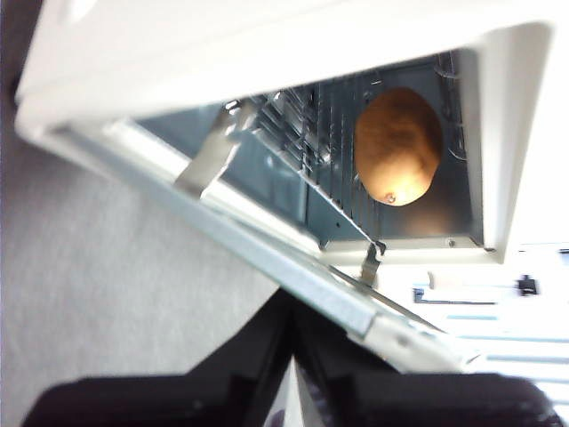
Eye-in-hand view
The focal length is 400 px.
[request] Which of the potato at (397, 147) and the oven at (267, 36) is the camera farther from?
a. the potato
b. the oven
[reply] a. the potato
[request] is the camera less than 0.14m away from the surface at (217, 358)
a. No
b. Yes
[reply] b. Yes
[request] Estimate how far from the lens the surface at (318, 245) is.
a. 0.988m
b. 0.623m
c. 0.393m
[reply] c. 0.393m
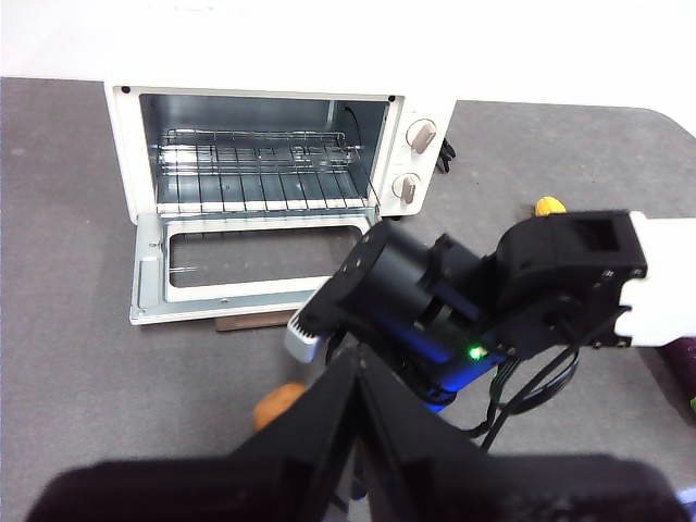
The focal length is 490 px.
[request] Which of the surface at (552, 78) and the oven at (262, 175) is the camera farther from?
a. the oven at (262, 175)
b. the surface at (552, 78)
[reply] b. the surface at (552, 78)
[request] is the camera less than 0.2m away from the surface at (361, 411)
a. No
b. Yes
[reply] b. Yes
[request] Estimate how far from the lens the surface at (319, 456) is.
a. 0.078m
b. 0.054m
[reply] a. 0.078m
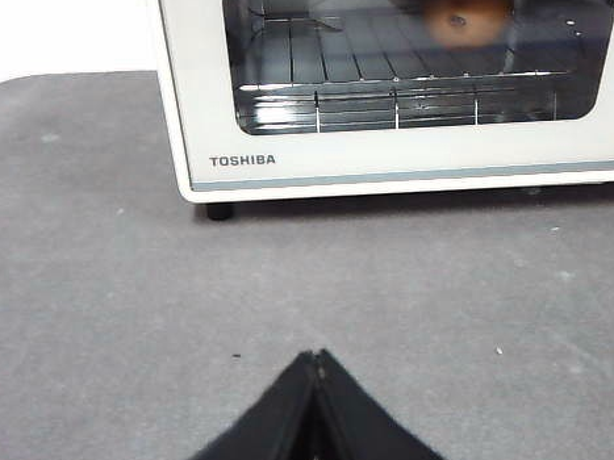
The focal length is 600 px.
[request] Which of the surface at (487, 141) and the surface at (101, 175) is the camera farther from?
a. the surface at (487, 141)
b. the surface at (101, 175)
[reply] b. the surface at (101, 175)
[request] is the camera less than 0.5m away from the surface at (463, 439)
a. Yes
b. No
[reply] a. Yes
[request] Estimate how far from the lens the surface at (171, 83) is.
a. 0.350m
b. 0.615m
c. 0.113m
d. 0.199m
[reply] a. 0.350m
